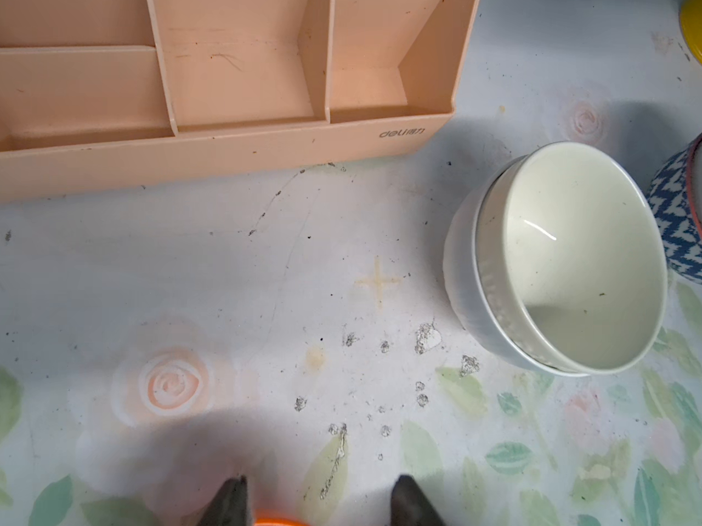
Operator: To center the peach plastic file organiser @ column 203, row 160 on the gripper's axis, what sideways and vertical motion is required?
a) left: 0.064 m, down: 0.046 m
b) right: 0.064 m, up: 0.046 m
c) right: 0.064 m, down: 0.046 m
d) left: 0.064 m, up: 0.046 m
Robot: d)
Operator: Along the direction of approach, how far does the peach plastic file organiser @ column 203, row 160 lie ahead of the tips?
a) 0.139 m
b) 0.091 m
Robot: a)
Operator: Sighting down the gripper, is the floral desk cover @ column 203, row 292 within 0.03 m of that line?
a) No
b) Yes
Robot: a)
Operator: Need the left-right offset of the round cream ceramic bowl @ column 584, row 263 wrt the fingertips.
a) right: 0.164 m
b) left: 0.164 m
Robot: a)
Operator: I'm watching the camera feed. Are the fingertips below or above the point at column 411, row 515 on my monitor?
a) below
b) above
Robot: b)
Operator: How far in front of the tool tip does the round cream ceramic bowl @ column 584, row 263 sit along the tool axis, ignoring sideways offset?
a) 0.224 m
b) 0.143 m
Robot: b)
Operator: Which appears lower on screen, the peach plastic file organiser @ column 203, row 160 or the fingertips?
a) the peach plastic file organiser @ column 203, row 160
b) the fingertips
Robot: b)
